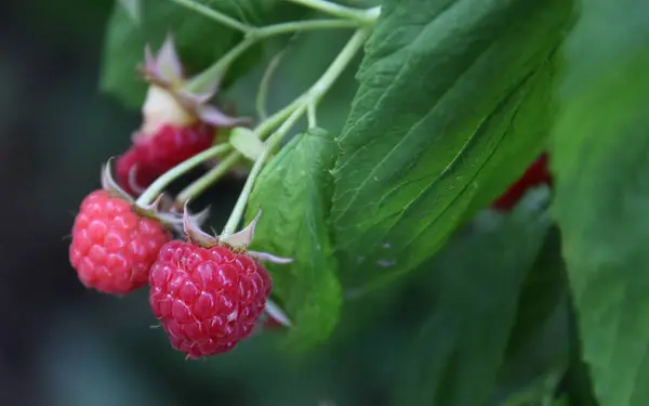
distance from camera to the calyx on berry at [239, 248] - 7.5 inches
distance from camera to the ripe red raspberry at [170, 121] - 8.6 inches
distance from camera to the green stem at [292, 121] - 7.8 inches
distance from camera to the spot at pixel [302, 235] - 7.7 inches
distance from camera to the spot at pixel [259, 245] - 7.8 inches
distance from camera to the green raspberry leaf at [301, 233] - 7.7 inches
